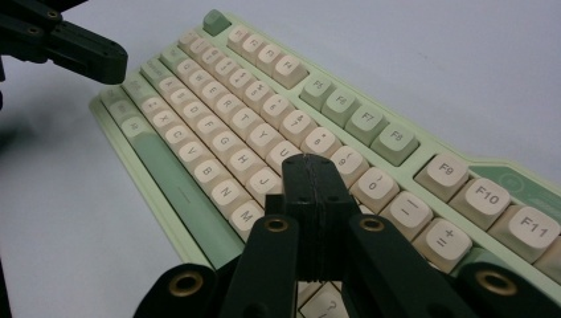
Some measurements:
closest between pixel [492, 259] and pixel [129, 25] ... Pixel [492, 259]
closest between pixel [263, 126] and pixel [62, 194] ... Pixel [263, 126]
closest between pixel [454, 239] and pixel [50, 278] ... Pixel [454, 239]
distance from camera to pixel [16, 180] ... 22.1 centimeters
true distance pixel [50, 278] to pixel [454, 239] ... 22.2 centimeters
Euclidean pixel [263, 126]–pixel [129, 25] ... 26.0 centimeters
